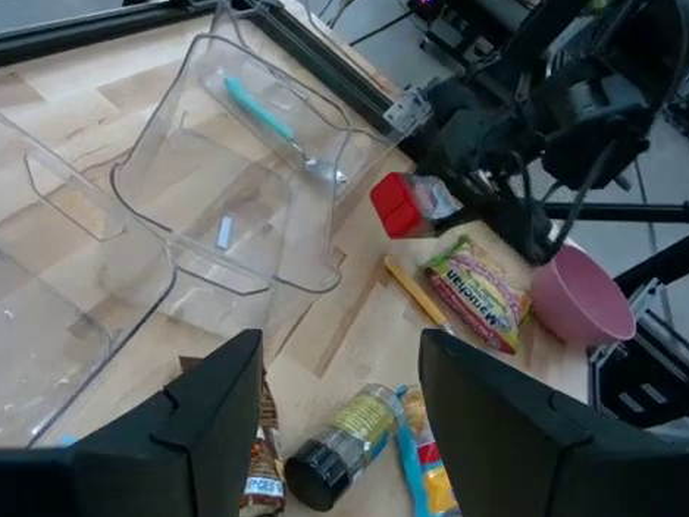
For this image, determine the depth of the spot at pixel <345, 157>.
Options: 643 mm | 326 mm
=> 643 mm
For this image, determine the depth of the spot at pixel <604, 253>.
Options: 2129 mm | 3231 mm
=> 3231 mm
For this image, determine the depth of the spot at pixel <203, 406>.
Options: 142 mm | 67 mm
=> 67 mm
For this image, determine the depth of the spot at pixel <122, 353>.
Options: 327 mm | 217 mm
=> 327 mm
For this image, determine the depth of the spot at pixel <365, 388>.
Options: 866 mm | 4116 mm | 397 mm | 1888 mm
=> 397 mm
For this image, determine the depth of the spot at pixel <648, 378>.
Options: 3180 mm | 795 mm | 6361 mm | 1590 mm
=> 795 mm
